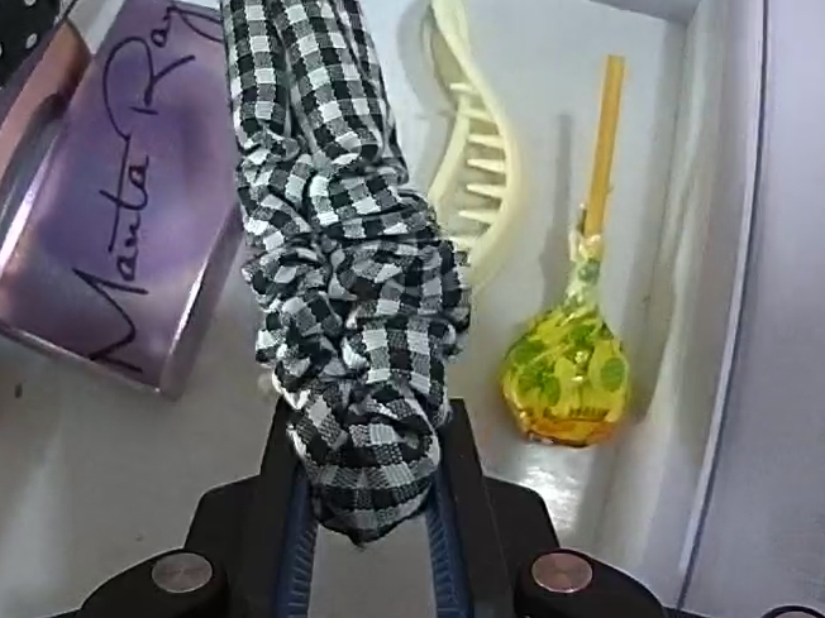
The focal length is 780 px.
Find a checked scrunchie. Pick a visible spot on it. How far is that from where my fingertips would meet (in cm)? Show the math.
Where the fingertips would meet: at (379, 429), depth ≈ 12.9 cm
Checked scrunchie: at (351, 239), depth ≈ 11.5 cm
Forward = object depth − fingertip depth = 11.5 − 12.9 = -1.4 cm
Right of the fingertips ≈ -0.4 cm
Down from the fingertips ≈ -3.3 cm
Distance = √(forward² + right² + down²) = √((-1.4)² + (-0.4)² + (-3.3)²) = 3.6 cm
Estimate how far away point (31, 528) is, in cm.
16.0
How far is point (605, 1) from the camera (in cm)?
19.2
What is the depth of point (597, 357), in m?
0.142
